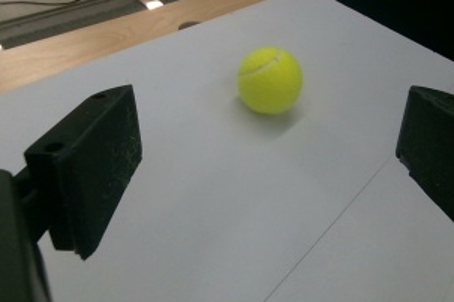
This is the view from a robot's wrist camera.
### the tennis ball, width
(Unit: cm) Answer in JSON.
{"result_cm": 6.2}

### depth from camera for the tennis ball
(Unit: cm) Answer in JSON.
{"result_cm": 29.8}

